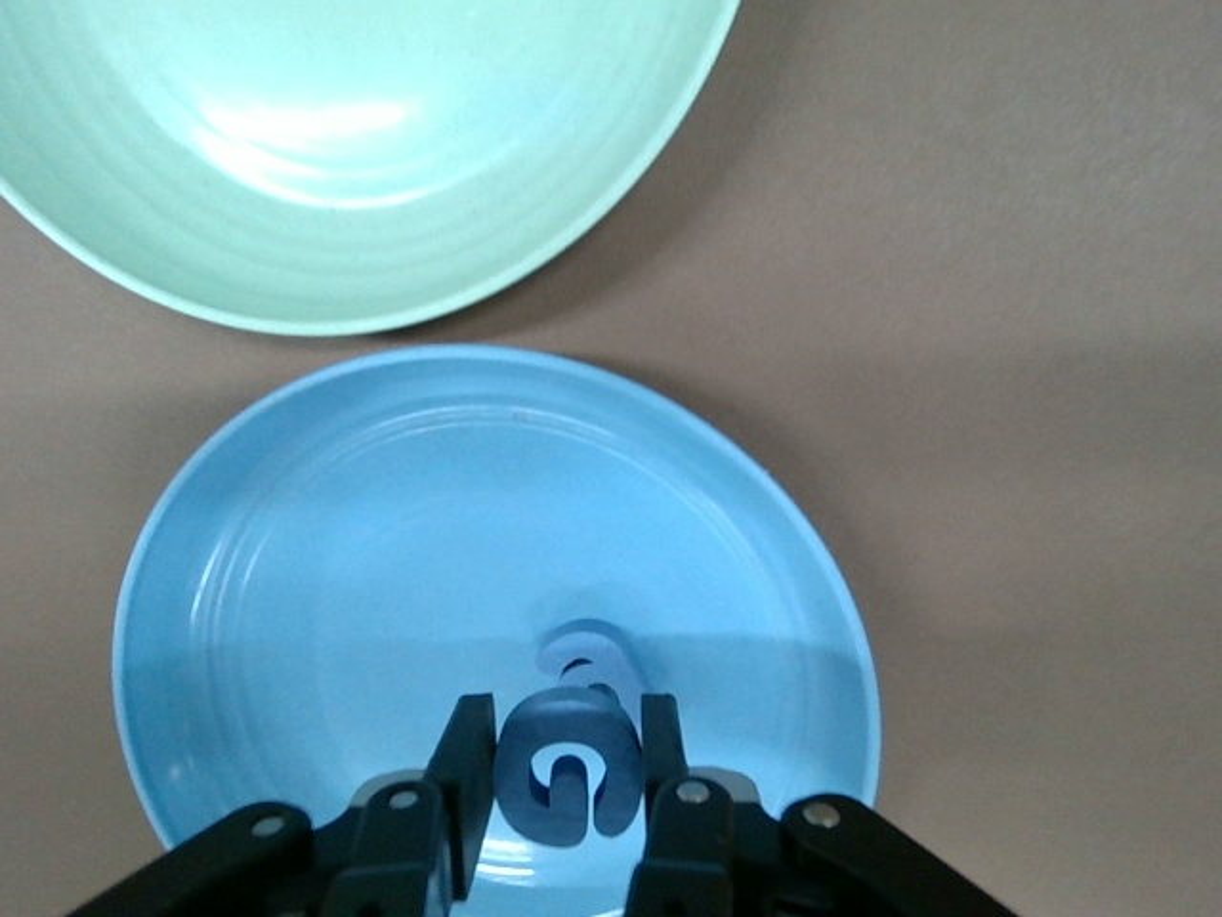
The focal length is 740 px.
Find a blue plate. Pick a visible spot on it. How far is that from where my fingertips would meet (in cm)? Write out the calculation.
Where the fingertips would meet: at (566, 730), depth ~ 16.4 cm
Blue plate: at (367, 554), depth ~ 21.5 cm
Forward = object depth - fingertip depth = 21.5 - 16.4 = 5.1 cm
Right of the fingertips ~ -6.1 cm
Down from the fingertips ~ -3.3 cm
Distance = sqrt(forward**2 + right**2 + down**2) = sqrt(5.1**2 + (-6.1)**2 + (-3.3)**2) = 8.6 cm
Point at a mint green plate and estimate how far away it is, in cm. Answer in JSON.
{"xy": [287, 167], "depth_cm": 19.6}
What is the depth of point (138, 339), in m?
0.214
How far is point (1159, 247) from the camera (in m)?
0.178
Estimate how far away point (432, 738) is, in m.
0.227
